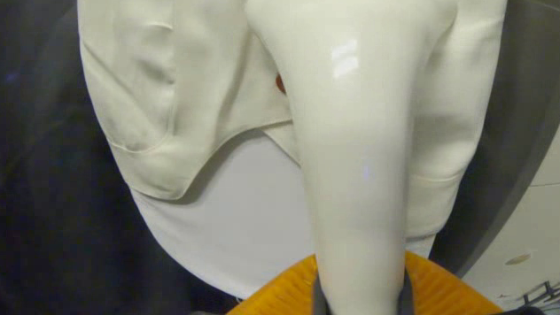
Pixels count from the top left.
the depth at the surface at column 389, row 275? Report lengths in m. Estimated at 0.097 metres.
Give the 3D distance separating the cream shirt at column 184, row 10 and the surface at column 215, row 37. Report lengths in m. I get 0.035 metres.
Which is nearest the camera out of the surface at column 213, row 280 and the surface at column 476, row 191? The surface at column 476, row 191, it seems.
